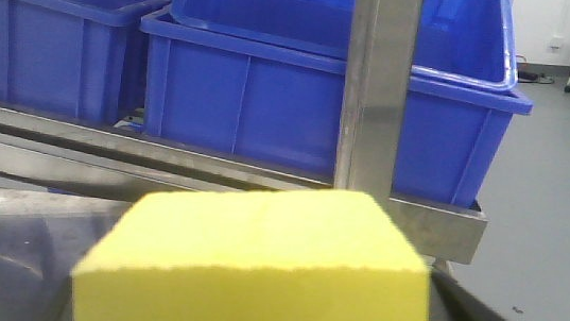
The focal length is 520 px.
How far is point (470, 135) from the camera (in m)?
0.63
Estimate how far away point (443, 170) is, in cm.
65.7
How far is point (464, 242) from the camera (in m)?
0.65
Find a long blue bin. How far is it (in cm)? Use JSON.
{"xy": [21, 28], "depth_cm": 67.6}
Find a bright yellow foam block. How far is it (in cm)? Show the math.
Position in the image: (252, 315)
Edge pixels: (75, 315), (427, 315)
Apparent size = 427 - 75 = 352 px
True size ~ 5.2 cm
Depth = focal length * true size / apparent size = 520 * 5.2 / 352 = 7.7 cm
